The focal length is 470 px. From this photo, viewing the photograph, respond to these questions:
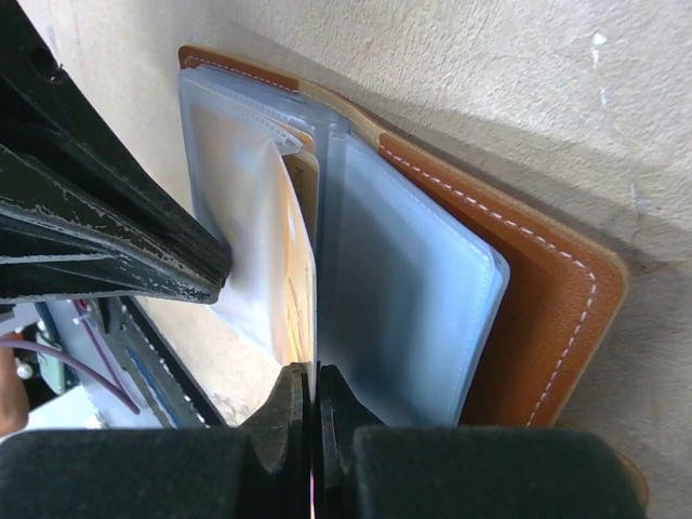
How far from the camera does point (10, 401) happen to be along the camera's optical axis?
1589 millimetres

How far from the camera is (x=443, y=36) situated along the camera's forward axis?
0.326ft

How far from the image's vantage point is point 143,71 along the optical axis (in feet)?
0.693

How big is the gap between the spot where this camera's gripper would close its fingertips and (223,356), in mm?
142

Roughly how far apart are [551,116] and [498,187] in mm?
18

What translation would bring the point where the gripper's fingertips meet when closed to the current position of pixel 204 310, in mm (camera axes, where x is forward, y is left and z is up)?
(120, 72, -1)

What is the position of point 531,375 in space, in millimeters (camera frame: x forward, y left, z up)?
(102, -40, -25)

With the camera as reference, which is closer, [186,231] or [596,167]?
[596,167]

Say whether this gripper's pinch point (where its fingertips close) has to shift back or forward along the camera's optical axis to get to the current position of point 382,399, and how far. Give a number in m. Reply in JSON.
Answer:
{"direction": "back", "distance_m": 0.020}

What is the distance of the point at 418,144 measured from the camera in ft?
0.375

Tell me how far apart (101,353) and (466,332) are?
575 millimetres

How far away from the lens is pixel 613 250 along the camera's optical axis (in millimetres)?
91

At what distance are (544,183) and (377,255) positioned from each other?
0.129 feet

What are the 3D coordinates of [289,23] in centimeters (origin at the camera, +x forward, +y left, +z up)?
(13.1, 1.6, 6.6)

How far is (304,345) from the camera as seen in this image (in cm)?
13.2

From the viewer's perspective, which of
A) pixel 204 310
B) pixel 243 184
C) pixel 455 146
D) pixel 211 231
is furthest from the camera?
pixel 204 310

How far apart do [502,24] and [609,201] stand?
0.127 feet

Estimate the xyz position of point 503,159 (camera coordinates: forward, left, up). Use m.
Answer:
(0.100, -0.033, 0.021)

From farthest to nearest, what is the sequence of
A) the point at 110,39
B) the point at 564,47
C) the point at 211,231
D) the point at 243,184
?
1. the point at 110,39
2. the point at 211,231
3. the point at 243,184
4. the point at 564,47

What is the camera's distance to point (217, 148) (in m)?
0.145

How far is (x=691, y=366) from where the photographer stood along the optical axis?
8.8 centimetres

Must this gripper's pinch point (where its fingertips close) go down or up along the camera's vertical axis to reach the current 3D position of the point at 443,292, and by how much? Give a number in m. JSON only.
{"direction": "up", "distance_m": 0.021}

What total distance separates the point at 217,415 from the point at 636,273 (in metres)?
0.313

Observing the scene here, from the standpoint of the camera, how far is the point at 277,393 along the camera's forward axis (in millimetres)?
100

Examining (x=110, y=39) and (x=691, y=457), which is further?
(x=110, y=39)

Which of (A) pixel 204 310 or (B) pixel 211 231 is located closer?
(B) pixel 211 231

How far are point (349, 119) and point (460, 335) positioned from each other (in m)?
0.060
